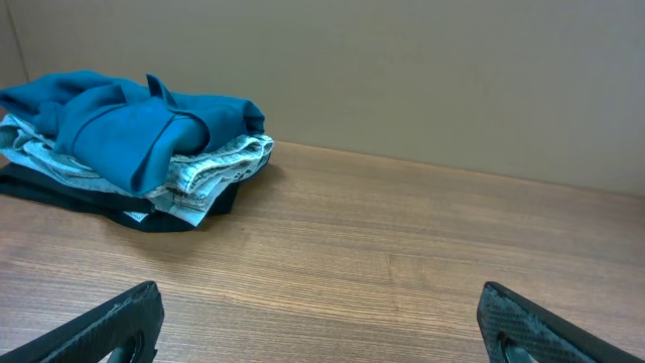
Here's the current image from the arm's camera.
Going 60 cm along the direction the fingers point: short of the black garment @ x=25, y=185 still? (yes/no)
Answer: no
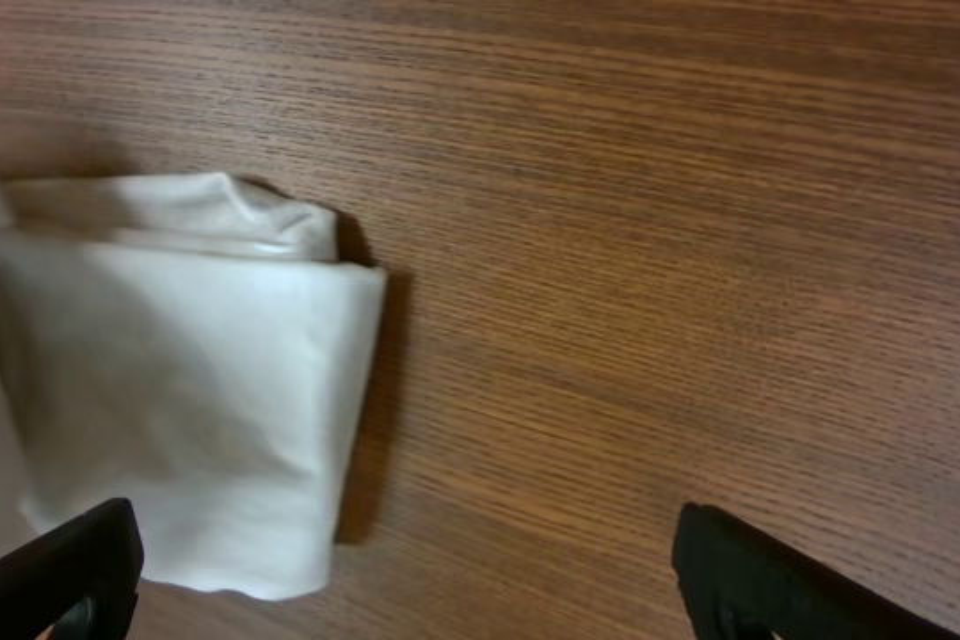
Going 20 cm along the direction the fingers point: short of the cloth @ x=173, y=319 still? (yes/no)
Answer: no
